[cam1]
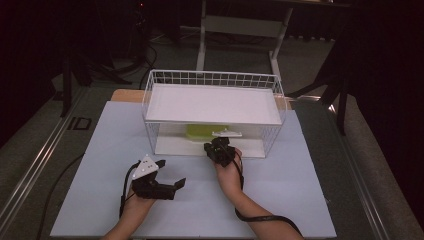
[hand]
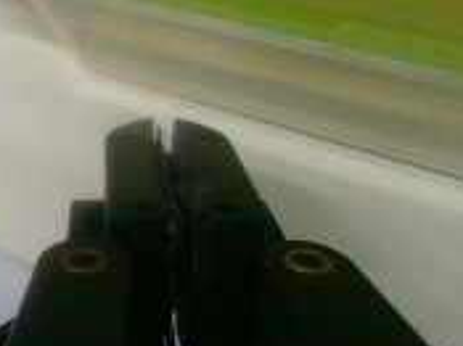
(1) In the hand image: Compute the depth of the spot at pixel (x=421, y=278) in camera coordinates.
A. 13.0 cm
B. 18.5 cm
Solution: A. 13.0 cm
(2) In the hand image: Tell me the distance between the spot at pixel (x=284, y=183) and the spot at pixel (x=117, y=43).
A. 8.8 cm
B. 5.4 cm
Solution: B. 5.4 cm
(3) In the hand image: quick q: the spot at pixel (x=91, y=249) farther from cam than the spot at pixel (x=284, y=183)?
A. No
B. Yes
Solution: A. No
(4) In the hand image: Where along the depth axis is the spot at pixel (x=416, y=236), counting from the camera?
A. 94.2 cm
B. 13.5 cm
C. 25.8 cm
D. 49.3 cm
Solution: B. 13.5 cm
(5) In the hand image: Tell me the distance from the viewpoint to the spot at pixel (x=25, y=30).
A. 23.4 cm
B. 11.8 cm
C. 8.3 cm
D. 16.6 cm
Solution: D. 16.6 cm
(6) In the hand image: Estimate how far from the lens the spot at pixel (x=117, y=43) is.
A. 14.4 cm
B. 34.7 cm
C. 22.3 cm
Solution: A. 14.4 cm
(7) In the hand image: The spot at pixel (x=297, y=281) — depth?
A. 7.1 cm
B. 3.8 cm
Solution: A. 7.1 cm
